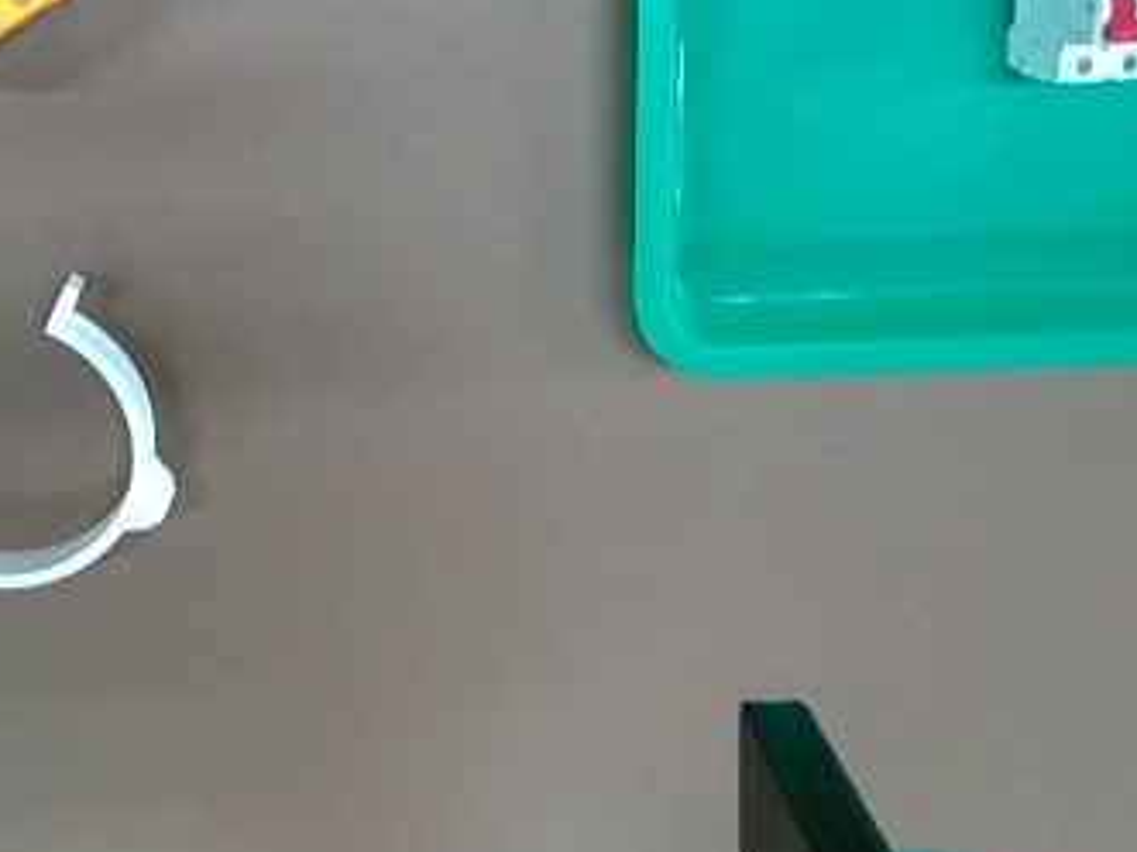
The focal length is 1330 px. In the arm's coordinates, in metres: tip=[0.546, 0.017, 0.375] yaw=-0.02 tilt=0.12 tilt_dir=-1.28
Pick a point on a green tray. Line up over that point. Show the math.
Green tray: at (860, 194)
Where the gripper would land: (372, 183)
Error right in the picture ≈ 0.201 m
Error up in the picture ≈ -0.008 m
Picture right, in the arm's axes = (cos(yaw), sin(yaw)) = (cos(-0.02), sin(-0.02)) = (1.000, -0.020)
Picture up, in the arm's axes = (-sin(yaw), cos(yaw)) = (0.020, 1.000)
Move = error right × picture right + error up × picture up = 0.201 × (1.000, -0.020) + (-0.008) × (0.020, 1.000) = (0.201, -0.012) m
Goal = tip + move = (0.546, 0.017) + (0.201, -0.012) = (0.747, 0.005) m
Distance to move = √(0.201² + (-0.012)²) = 0.201 m
Lined up before the move (within 0.02 m)? 0.201 ≥ 0.02, so no
